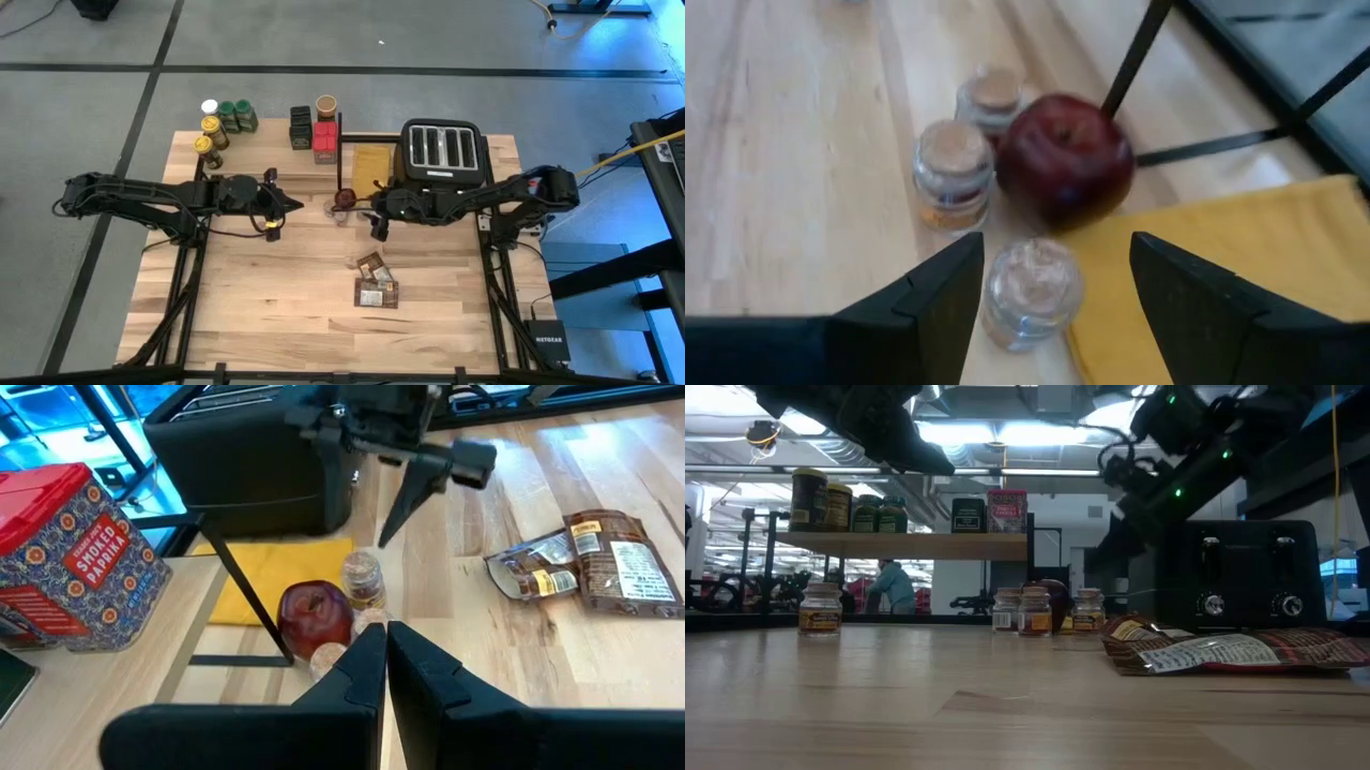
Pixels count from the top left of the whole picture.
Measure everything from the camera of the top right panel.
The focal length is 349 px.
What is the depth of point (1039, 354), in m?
0.17
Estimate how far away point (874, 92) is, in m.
0.24
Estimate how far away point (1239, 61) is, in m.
0.33
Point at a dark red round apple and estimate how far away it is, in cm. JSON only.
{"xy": [1066, 159], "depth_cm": 15.2}
